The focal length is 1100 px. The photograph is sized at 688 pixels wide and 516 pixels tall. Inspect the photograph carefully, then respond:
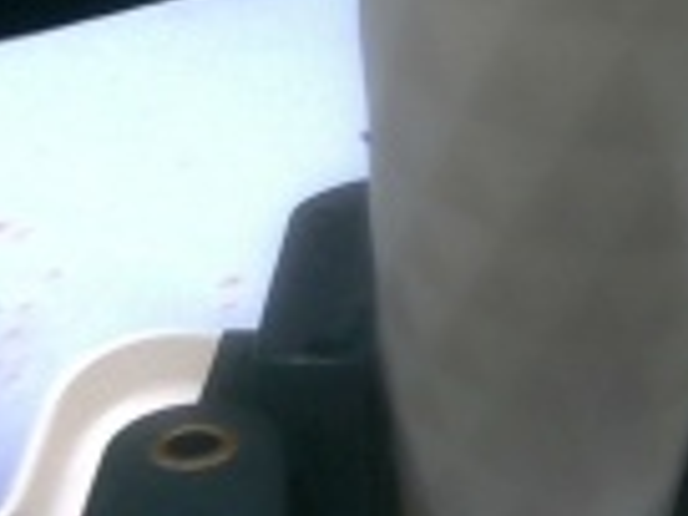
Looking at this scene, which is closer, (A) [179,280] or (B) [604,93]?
(B) [604,93]

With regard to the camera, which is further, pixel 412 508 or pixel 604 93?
pixel 412 508

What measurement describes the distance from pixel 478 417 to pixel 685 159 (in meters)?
0.02

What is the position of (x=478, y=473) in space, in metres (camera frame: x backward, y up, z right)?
(-0.074, -0.015, 0.009)

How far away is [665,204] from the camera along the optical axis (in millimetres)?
61

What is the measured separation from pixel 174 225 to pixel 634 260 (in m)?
0.31

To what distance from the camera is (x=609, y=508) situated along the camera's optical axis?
7.6 centimetres

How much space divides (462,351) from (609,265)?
12 mm

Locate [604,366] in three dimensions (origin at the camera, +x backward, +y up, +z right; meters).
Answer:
(-0.068, -0.007, 0.016)

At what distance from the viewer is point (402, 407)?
0.08 metres

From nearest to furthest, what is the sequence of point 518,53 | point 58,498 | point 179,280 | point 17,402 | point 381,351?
point 518,53, point 381,351, point 58,498, point 17,402, point 179,280

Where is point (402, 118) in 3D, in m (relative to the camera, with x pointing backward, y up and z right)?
(-0.064, 0.008, 0.003)

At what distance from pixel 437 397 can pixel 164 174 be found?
328mm

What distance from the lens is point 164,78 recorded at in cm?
45.0

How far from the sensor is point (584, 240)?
62mm

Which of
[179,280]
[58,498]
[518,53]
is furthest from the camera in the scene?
[179,280]

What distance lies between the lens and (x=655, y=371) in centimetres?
6.9

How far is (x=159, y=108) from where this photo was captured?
1.408ft

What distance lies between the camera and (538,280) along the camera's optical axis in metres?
0.06

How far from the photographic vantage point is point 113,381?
0.920ft

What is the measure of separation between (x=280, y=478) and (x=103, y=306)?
0.882 feet
